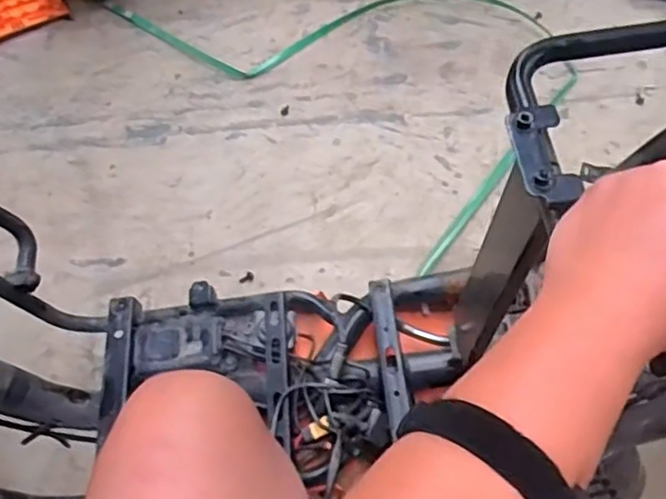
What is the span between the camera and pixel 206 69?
131.0 centimetres

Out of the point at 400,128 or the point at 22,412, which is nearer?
the point at 22,412

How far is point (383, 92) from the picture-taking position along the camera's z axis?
1254 mm

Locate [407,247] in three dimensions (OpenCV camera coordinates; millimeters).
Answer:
(126, -4, 1107)

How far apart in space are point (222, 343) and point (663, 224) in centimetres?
52.3

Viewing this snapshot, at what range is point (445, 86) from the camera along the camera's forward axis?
127.1 centimetres

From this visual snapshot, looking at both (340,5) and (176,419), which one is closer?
(176,419)

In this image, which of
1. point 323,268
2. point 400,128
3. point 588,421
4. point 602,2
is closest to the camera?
point 588,421

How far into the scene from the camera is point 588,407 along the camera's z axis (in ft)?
0.908

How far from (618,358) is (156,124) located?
1.077 m

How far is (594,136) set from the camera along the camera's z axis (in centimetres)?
118.1

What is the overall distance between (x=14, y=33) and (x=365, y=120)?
2.564 feet

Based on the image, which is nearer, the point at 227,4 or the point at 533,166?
the point at 533,166

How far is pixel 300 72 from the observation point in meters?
1.286

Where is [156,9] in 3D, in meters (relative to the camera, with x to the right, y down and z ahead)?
(-0.384, -0.523, 1.379)

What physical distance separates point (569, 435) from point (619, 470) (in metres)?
0.529

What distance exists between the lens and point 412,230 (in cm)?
112.7

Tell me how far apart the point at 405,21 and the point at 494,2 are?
19.4 centimetres

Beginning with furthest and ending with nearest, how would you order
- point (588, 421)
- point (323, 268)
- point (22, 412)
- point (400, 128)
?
point (400, 128) > point (323, 268) > point (22, 412) > point (588, 421)

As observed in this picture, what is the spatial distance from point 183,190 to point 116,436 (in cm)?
71.7

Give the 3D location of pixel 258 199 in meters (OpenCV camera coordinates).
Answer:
(-0.132, -0.089, 1.140)

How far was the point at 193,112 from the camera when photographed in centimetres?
124.6

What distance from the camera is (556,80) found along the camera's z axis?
4.065ft
